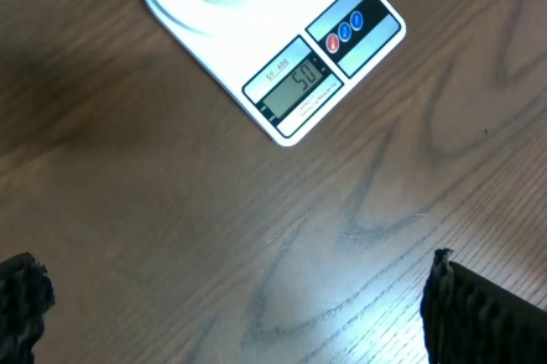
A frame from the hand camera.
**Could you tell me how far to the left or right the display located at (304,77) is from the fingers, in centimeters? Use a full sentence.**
The left/right displacement of the display located at (304,77) relative to the tool tip is 5.3 centimeters right.

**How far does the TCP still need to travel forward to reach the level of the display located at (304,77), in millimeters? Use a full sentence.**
Counting only the direction the gripper points, the display located at (304,77) is ahead of the jaw tips by 247 millimeters.

